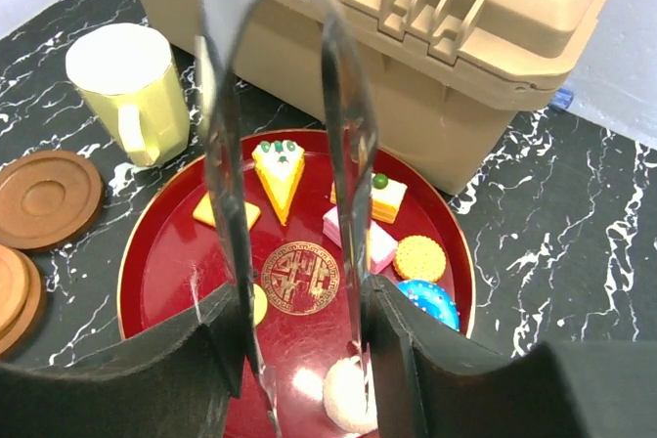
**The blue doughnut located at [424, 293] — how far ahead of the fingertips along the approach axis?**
That'd be 10.4 cm.

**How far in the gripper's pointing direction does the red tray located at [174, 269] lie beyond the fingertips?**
It's 14.0 cm.

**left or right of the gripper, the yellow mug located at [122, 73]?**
For the yellow mug located at [122, 73], it's left.

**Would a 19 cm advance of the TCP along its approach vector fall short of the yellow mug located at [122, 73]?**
yep

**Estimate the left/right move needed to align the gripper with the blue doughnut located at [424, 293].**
I'd say 8.8 cm to the right.

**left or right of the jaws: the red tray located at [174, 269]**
I'd say left.

